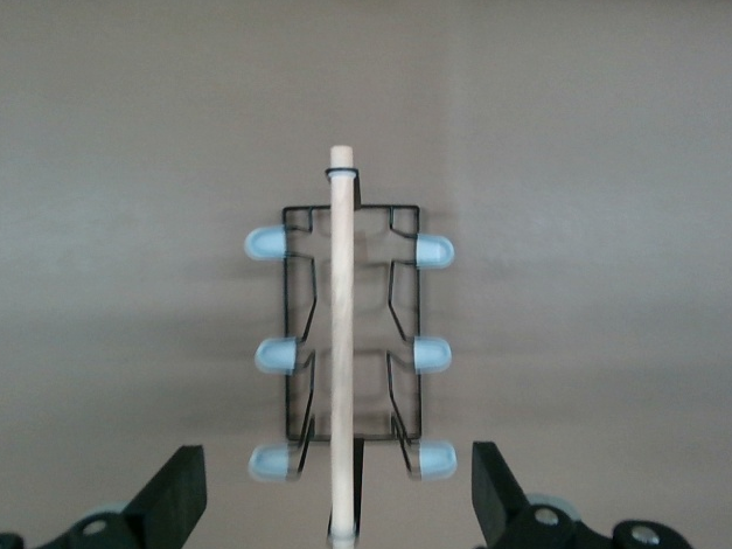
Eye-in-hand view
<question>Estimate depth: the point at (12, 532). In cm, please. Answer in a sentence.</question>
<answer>The point at (12, 532) lies at roughly 44.2 cm from the camera.</answer>
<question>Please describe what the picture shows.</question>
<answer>A black wire rack with light blue tips and a pale wooden rod along its centre appears against a plain greyish surface, with black gripper fingers in the lower corners.</answer>
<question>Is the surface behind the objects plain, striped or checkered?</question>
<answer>Plain</answer>
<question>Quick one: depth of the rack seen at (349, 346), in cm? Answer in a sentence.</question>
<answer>The photo places the rack seen at (349, 346) at a depth of 25.7 cm.</answer>
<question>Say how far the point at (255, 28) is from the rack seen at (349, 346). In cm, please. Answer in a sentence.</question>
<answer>The point at (255, 28) and the rack seen at (349, 346) are 35.4 cm apart.</answer>
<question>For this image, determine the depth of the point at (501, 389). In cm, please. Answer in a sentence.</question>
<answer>Relative to the camera, the point at (501, 389) sits at a depth of 44.6 cm.</answer>
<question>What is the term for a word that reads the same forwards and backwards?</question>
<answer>A palindrome</answer>
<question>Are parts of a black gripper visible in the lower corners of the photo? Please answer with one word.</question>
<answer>Yes</answer>
